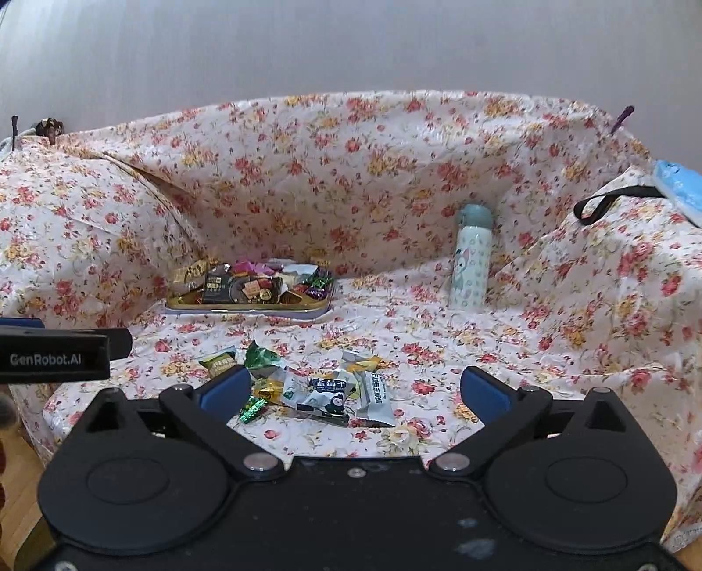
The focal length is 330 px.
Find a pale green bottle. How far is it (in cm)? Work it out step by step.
Position in the image: (470, 259)
Opposite edges: (453, 255), (490, 259)
Size in the image = sqrt((490 - 453)**2 + (259 - 255)**2) = 37 px
True size ~ 6.5 cm
Distance = focal length * true size / size in the image = 330 * 6.5 / 37 = 58.0 cm
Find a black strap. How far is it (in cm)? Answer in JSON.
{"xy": [598, 211], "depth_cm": 39.2}
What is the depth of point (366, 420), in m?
0.32
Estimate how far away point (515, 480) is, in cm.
4.7
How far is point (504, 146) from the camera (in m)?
0.49
